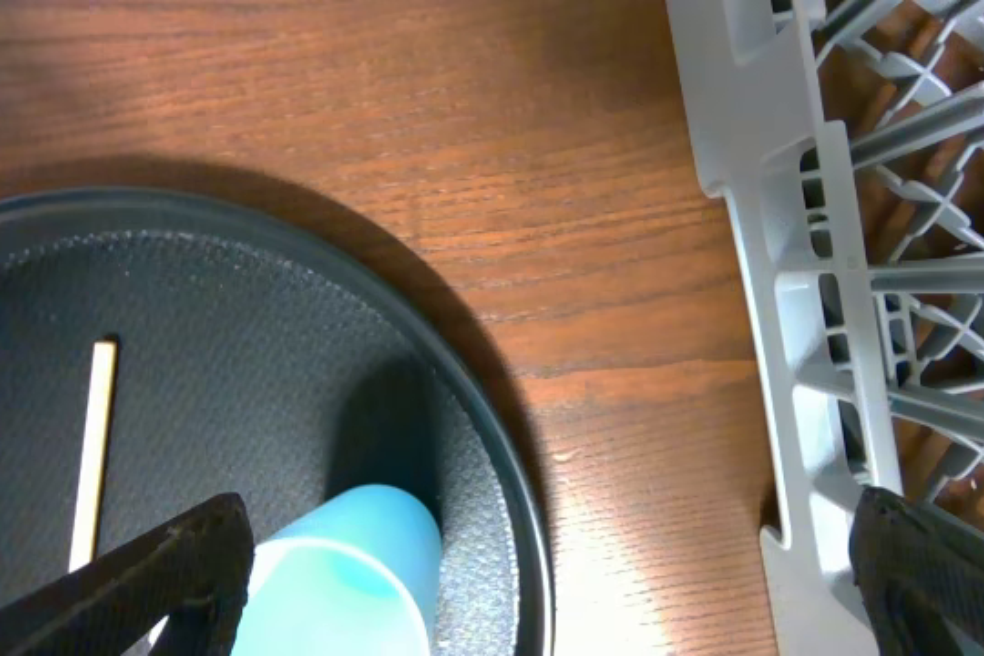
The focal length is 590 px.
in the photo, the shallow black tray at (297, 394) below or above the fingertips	Above.
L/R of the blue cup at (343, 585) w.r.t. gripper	Left.
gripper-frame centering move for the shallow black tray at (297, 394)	11.4 cm left and 6.7 cm down.
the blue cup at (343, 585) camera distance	25.5 cm.
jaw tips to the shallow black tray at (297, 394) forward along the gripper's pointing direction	15.5 cm.
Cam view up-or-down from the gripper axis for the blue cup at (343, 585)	Down.
